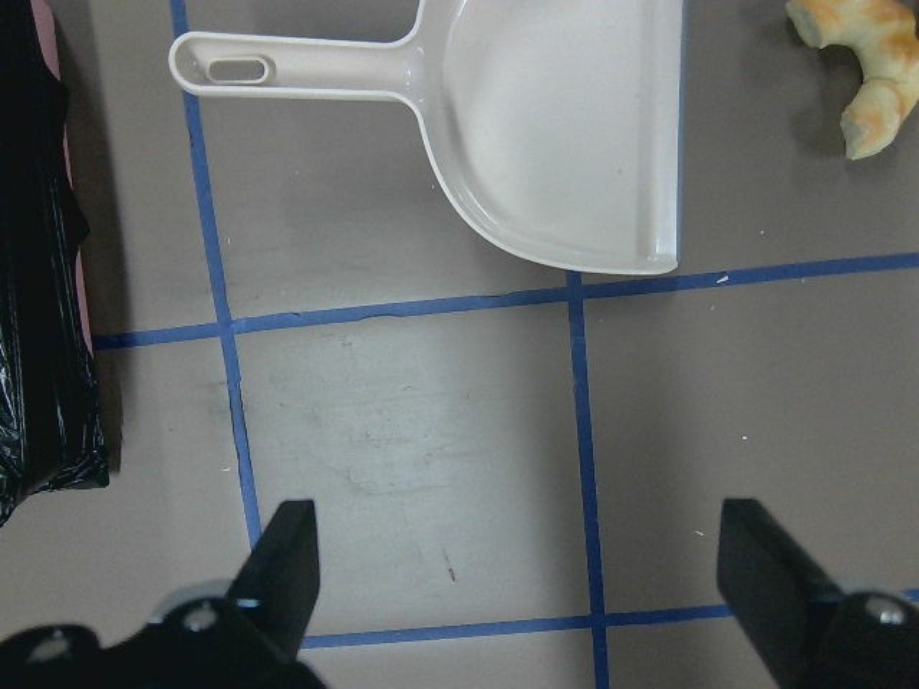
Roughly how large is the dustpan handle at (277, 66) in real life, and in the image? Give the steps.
Actual span ≈ 12.9 cm
Opposite edges: (169, 62), (419, 72)
Apparent span = √((419 - 169)² + (72 - 62)²) = 250 px
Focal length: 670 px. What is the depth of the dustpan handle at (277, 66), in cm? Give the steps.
Depth = focal length × actual span / apparent span = 670 × 12.9 / 250 = 34.6 cm
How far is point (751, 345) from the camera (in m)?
0.450
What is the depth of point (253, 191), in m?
0.444
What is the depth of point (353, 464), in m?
0.470
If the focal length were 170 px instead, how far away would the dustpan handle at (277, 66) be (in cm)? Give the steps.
Depth = focal length × actual span / apparent span = 170 × 12.9 / 250 = 8.8 cm
